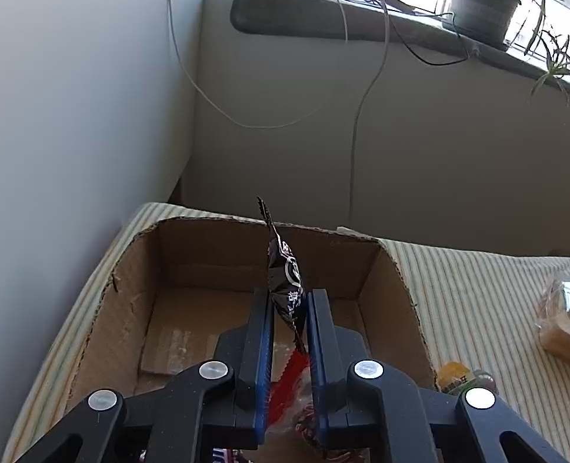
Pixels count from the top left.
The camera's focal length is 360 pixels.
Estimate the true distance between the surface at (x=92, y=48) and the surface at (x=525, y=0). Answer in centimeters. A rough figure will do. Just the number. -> 73
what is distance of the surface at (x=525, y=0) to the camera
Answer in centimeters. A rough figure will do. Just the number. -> 47
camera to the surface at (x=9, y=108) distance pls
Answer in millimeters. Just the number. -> 151
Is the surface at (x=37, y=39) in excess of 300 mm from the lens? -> no
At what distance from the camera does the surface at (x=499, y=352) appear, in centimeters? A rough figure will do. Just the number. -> 25
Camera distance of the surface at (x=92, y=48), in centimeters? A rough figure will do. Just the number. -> 23
